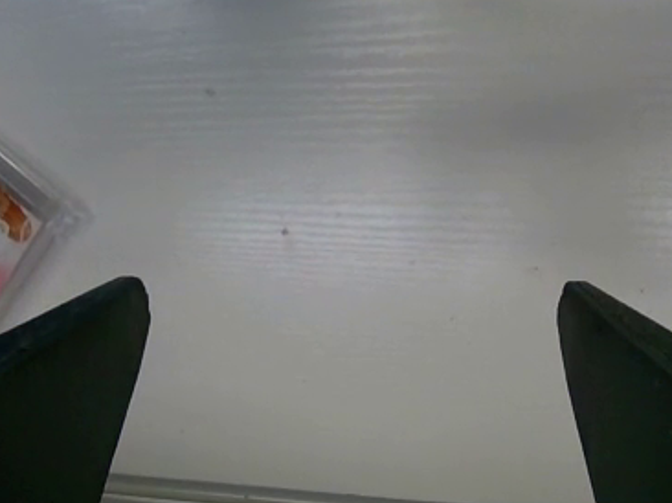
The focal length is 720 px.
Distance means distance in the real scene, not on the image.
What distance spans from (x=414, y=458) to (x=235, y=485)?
9.6 centimetres

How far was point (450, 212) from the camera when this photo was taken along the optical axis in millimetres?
269

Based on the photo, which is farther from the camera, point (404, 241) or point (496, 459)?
point (496, 459)

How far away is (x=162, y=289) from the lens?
32.5 centimetres

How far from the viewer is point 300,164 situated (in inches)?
10.97

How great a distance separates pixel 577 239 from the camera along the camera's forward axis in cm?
26.0

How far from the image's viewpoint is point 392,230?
28.0 cm

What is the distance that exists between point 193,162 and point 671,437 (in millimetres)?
232

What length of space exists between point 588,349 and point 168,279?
0.228m

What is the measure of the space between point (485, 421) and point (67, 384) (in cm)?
22.4

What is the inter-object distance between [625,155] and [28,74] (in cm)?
23.5

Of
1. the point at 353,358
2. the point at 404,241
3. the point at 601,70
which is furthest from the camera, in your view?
the point at 353,358

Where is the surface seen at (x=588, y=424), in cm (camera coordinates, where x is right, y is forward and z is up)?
(4.5, 12.8, -3.1)

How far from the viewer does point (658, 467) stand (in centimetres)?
9.6

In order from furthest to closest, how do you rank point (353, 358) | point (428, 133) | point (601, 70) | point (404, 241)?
1. point (353, 358)
2. point (404, 241)
3. point (428, 133)
4. point (601, 70)

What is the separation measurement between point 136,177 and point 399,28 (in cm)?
12.8

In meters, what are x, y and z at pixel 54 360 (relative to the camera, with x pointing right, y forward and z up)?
(-0.042, 0.112, -0.016)

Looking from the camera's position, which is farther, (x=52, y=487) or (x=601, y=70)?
(x=601, y=70)

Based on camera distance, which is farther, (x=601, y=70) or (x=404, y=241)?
(x=404, y=241)

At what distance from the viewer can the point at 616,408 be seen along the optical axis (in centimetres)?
11.3

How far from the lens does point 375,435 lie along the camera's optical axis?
328 millimetres

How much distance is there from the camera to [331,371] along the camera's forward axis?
0.319m

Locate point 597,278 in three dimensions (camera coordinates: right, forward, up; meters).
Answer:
(0.098, 0.264, -0.010)
